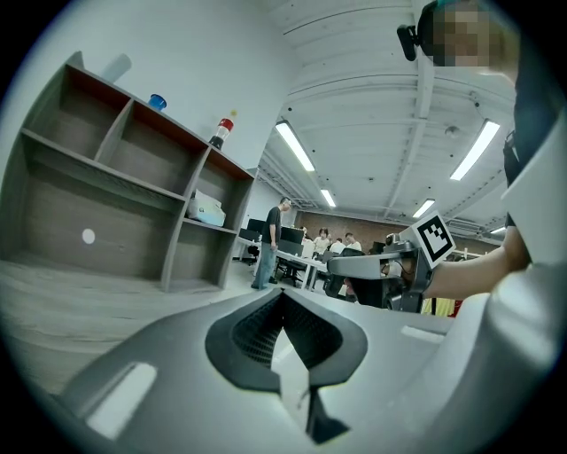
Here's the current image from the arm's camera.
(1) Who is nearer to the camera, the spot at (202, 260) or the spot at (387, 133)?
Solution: The spot at (202, 260).
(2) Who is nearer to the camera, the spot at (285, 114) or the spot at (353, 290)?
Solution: The spot at (353, 290).
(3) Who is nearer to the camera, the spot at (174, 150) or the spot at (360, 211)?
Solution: The spot at (174, 150).
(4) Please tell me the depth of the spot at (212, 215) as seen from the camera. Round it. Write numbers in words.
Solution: Fifty centimetres.
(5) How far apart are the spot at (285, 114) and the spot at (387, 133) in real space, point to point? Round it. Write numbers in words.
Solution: One hundred sixty-four centimetres.
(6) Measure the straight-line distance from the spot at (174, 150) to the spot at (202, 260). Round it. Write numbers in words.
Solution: Fifty-one centimetres.
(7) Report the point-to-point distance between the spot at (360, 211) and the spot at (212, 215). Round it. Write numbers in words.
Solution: Four hundred ninety-seven centimetres.
